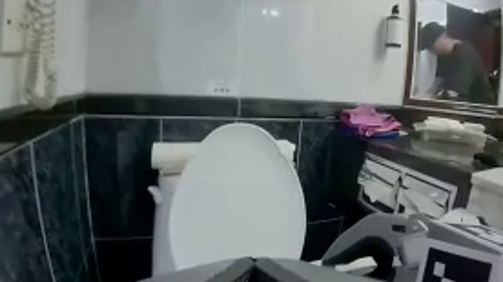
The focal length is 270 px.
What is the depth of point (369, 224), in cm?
24.0
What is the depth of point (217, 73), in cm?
82.3
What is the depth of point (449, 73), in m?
1.00
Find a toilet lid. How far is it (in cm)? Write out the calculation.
Position in the image: (237, 202)
Edge pixels: (174, 199), (299, 187)
Apparent span = √((299 − 174)² + (199 − 187)²) = 126 px
Physical span ≈ 31.9 cm
Depth = focal length × physical span ÷ apparent span = 270 × 31.9 ÷ 126 = 68.4 cm
